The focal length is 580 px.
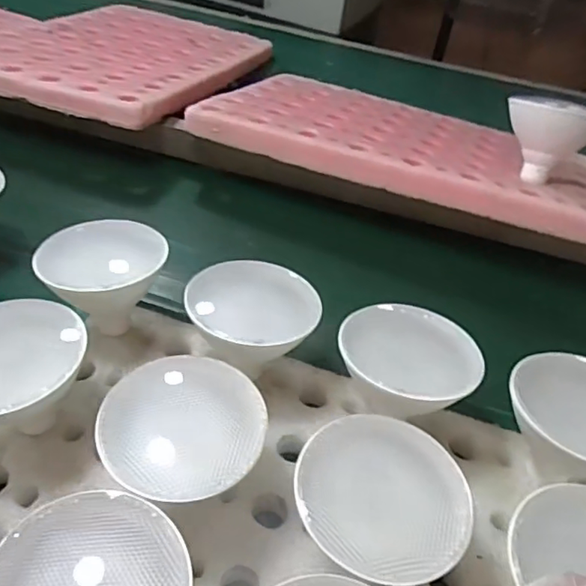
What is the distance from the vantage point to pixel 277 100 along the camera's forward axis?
0.914m

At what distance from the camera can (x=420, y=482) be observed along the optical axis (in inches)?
15.53

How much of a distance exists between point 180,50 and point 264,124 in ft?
1.306

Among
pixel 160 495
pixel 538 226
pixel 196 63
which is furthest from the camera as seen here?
pixel 196 63

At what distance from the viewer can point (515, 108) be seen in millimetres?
719

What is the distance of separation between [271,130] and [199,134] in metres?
0.106

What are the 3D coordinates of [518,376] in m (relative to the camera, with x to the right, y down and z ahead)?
(0.181, 0.067, 0.469)

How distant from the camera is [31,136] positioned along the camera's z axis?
3.029 ft

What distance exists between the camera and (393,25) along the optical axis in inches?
88.40

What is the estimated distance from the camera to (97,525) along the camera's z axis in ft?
1.113

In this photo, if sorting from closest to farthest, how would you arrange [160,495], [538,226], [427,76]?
1. [160,495]
2. [538,226]
3. [427,76]

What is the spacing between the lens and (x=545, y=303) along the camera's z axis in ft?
2.348

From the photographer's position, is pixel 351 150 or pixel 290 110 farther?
pixel 290 110

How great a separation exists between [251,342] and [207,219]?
0.318 metres

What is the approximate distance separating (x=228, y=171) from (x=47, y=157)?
10.55 inches

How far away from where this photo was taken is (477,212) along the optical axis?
0.694 metres

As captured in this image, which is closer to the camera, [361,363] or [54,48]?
[361,363]

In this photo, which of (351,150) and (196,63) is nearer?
(351,150)

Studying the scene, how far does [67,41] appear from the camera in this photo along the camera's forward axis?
40.00 inches

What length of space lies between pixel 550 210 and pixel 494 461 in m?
0.315

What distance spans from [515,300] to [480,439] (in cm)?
24.8

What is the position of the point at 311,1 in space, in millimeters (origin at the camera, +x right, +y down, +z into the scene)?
(63, -1022, 2054)

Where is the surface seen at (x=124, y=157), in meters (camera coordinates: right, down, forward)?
(-0.258, -0.206, 0.875)
